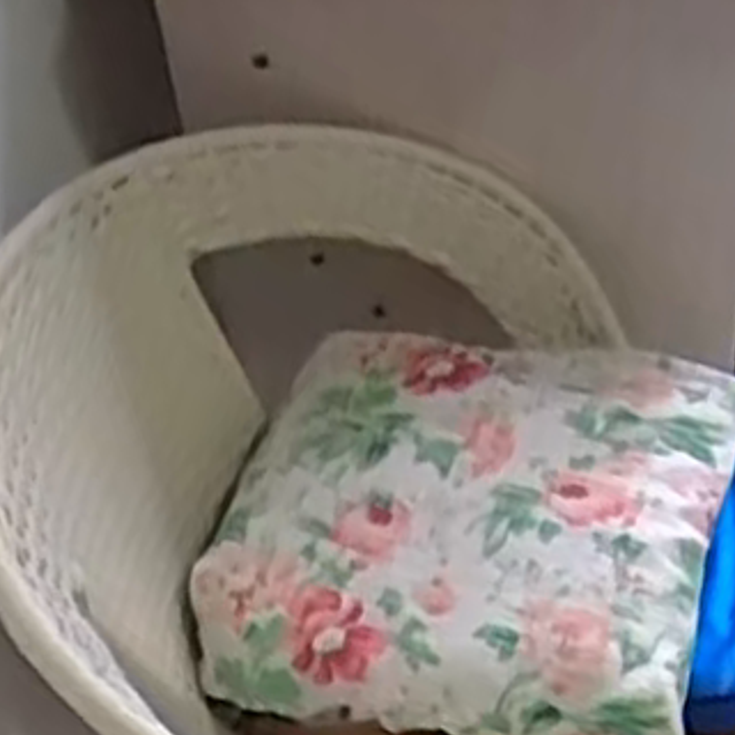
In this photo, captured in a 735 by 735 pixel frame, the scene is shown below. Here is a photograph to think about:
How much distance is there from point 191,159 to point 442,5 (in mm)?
183

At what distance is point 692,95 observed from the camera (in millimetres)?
1001

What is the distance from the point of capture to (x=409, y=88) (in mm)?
972

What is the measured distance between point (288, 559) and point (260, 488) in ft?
0.22

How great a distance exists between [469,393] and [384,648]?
178mm

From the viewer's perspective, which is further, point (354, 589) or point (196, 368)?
point (196, 368)

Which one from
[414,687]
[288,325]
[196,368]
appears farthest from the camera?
[288,325]

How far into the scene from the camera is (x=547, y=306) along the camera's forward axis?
1065mm

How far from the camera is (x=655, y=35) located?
93.6 centimetres

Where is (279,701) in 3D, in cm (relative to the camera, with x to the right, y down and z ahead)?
(-4.8, 18.2, 82.4)

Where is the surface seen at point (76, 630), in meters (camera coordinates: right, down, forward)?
(-0.137, 0.124, 0.718)

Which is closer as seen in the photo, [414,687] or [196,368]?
[414,687]

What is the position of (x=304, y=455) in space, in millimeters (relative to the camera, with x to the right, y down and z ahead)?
(-37, 53, 898)

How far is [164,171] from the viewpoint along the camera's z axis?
932 mm

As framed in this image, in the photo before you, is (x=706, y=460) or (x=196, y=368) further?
(x=196, y=368)

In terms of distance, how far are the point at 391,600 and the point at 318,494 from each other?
0.09 m

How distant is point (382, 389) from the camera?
93.4 cm

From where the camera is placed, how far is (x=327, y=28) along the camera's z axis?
0.92 meters

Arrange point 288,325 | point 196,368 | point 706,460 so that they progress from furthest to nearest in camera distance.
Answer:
point 288,325, point 196,368, point 706,460

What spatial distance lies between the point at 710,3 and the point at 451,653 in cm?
43.7

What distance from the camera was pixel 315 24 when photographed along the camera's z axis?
91.8cm

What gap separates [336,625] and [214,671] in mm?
81

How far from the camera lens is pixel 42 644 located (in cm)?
68.4
